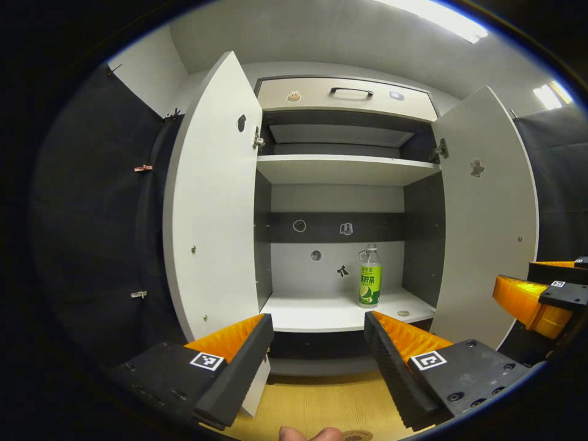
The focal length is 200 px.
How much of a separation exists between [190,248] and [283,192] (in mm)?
530

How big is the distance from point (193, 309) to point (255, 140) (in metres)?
0.403

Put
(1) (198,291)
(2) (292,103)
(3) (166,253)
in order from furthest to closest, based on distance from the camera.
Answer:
(2) (292,103) → (1) (198,291) → (3) (166,253)

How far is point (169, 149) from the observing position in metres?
0.837

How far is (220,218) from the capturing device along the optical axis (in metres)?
0.289

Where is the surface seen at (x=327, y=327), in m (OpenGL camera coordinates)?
(0.074, -0.299, -0.412)

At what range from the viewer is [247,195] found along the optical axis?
40.8 cm

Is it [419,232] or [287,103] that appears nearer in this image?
[287,103]

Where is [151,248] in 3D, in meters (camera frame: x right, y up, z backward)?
(-0.689, -0.144, -0.749)

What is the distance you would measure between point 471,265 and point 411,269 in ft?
1.083

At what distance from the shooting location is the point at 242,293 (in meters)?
0.360

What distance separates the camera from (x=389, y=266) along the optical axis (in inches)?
26.09

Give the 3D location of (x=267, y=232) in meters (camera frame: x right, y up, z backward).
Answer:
(-0.089, -0.046, -0.662)

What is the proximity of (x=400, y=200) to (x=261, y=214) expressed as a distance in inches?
20.30

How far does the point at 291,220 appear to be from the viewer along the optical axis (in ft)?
2.297

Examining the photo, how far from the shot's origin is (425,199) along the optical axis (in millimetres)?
505

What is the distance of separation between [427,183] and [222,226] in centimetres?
56.9

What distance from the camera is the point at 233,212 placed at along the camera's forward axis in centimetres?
33.4

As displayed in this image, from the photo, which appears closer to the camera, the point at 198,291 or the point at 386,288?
the point at 198,291

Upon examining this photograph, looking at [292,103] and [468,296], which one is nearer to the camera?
[468,296]

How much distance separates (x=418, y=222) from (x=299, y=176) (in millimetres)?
428

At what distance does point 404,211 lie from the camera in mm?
663

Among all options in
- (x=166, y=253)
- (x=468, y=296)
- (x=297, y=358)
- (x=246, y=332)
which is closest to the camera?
(x=246, y=332)
